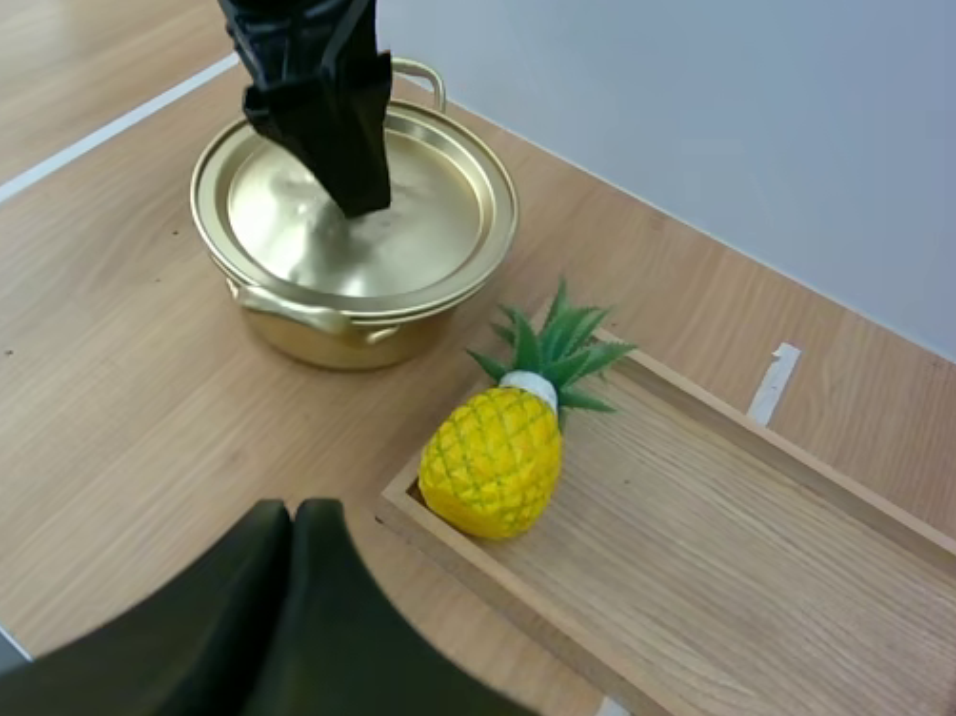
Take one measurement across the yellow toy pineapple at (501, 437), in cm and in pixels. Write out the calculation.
True size ≈ 12.0 cm
Edge pixels: (447, 518), (592, 306)
Apparent size = √((592 − 447)² + (518 − 306)²) = 257 px
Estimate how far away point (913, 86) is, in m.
0.38
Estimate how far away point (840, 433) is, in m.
0.41
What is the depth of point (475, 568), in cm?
32.3
